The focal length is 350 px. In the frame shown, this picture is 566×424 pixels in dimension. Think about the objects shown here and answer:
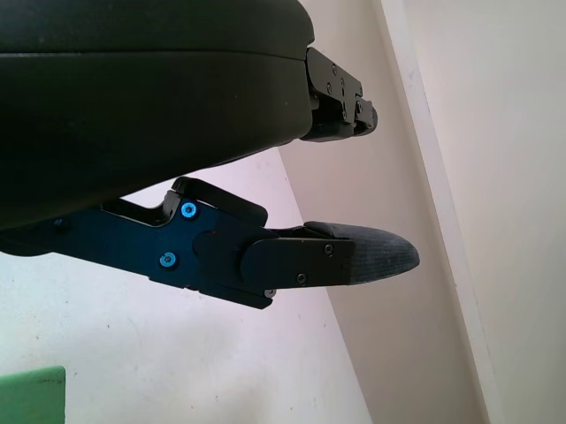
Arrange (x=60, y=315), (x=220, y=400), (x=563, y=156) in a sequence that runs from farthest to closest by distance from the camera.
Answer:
(x=563, y=156), (x=220, y=400), (x=60, y=315)

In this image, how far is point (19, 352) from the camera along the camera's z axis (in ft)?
0.515

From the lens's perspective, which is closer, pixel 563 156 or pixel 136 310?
pixel 136 310

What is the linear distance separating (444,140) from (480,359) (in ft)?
1.046

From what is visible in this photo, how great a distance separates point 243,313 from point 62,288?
0.172 m

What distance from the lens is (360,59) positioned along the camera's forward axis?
1.528 feet

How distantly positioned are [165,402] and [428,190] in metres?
0.399

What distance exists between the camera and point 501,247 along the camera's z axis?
0.481 metres

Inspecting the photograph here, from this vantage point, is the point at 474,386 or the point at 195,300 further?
the point at 474,386

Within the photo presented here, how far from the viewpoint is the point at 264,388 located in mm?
320

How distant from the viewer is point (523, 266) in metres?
0.480

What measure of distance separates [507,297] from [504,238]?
0.090 meters

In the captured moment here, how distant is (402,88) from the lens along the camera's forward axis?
441mm

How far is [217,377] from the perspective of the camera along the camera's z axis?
0.268 metres

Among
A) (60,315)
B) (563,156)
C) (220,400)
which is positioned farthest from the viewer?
(563,156)

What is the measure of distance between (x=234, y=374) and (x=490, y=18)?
49.3 centimetres

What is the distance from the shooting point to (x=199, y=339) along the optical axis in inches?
10.33

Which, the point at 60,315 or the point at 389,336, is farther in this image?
the point at 389,336

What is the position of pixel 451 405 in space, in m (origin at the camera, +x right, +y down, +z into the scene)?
(0.272, 0.318, 0.553)

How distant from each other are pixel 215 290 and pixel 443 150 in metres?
0.461

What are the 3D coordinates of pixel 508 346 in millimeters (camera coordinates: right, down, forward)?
(337, 206, 511)

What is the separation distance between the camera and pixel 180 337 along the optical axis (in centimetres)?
24.6

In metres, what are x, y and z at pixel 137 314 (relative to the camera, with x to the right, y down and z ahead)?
(-0.092, 0.068, 0.219)
